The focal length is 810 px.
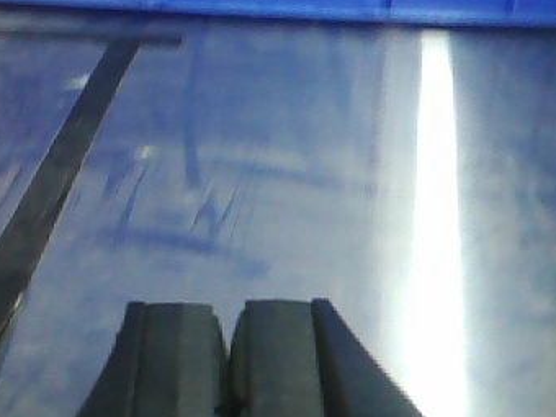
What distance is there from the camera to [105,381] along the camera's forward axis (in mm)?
91

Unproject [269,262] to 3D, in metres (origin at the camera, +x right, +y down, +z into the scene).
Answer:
(-0.003, 0.017, 0.263)

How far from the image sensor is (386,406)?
0.085 metres

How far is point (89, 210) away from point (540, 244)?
0.156 metres

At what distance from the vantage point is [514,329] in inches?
9.70

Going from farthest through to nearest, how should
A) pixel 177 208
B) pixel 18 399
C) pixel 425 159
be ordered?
pixel 425 159 > pixel 177 208 > pixel 18 399

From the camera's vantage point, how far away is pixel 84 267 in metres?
0.255

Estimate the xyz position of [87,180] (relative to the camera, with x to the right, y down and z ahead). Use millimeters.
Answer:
(-72, -10, 300)

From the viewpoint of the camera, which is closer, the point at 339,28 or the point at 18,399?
the point at 18,399

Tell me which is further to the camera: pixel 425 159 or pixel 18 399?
pixel 425 159

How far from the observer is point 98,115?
0.347 m

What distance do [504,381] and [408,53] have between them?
0.772ft

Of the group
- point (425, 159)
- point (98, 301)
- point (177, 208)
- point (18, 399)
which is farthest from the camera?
point (425, 159)

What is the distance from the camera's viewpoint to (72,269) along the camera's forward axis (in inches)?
9.99

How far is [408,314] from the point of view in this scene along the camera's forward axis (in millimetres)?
247

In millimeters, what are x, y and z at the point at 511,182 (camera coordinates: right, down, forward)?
(89, -10, 320)

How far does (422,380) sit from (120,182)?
0.444ft

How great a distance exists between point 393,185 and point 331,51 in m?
0.134

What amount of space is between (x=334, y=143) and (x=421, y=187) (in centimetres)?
4.4

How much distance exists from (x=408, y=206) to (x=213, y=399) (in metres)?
0.219

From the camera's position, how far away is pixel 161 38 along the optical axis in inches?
16.85

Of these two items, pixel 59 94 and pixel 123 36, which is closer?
pixel 59 94

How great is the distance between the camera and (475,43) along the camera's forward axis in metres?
0.441
